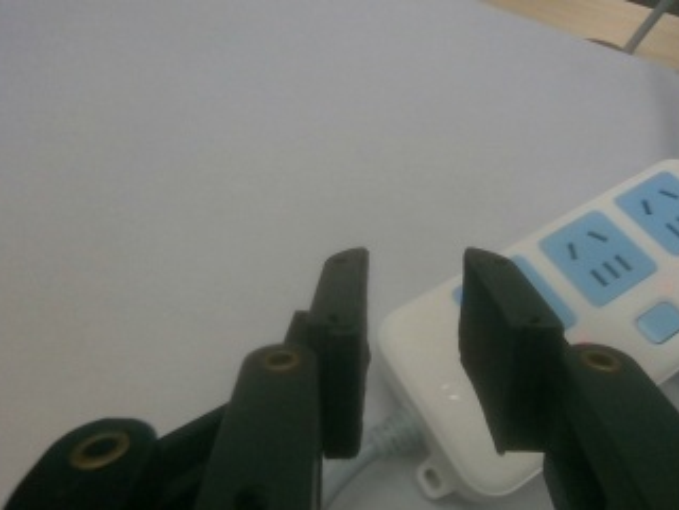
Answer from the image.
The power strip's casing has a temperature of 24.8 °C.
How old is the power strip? Can't tell from the photo.
What is the depth value of the surface at (340, 273)? (in centimeters) No need to be exact. 9 centimetres.
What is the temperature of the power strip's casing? 24.8 °C
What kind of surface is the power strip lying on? A plain, pale grey flat surface.
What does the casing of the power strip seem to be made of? It seems to be made of hard plastic.
Camera distance of the white power strip at (603, 319)? (in centimeters) No need to be exact. 16 centimetres.
Which lies at the greater depth: the surface at (476, 477) or the surface at (654, 190)? The surface at (654, 190).
